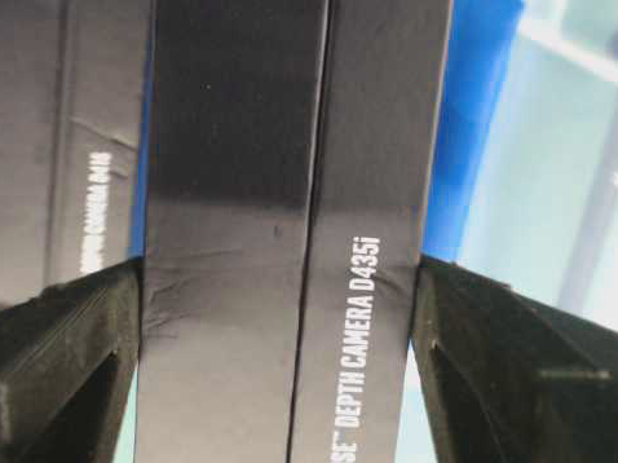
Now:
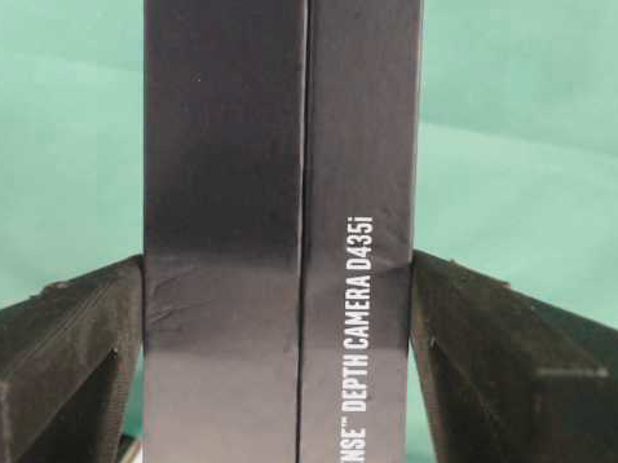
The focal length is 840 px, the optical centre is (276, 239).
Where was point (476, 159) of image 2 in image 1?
out of view
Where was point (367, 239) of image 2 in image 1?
moved
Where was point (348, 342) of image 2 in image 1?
moved
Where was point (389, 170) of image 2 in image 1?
moved
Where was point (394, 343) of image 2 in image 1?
moved
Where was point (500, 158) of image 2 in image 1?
out of view
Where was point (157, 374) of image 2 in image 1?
moved
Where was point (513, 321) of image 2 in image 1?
on the gripper
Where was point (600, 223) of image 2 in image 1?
out of view
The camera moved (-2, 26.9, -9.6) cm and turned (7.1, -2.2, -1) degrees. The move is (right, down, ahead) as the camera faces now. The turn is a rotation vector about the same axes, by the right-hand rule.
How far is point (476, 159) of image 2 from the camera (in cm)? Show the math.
Match in image 1: out of view, so can't triangulate
Estimated depth ≈ 47.6 cm
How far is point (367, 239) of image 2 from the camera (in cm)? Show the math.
Match in image 1: it moved, so can't triangulate
Estimated depth ≈ 15.0 cm
